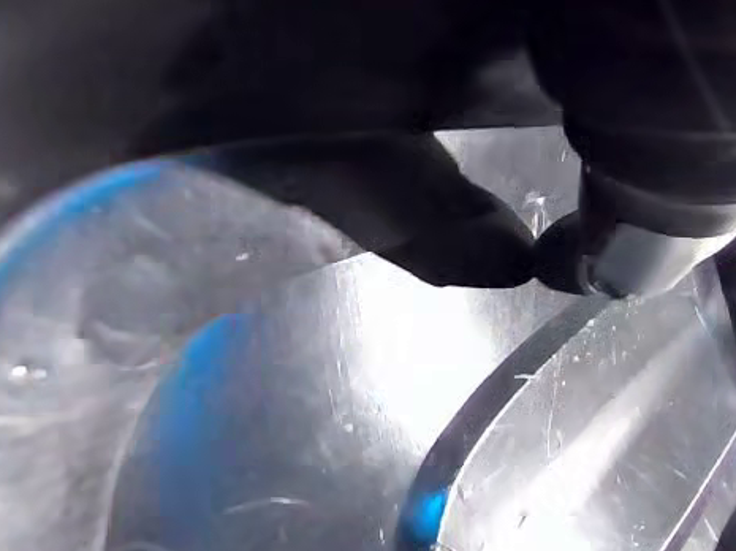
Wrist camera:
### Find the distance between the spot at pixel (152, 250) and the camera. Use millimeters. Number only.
131

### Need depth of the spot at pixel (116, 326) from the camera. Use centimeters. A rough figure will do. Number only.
13

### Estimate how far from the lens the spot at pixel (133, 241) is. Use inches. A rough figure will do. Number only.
5

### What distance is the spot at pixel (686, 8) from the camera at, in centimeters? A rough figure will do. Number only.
6

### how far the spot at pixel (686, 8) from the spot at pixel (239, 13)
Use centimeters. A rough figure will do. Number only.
7

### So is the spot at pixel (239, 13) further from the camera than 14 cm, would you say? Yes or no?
no

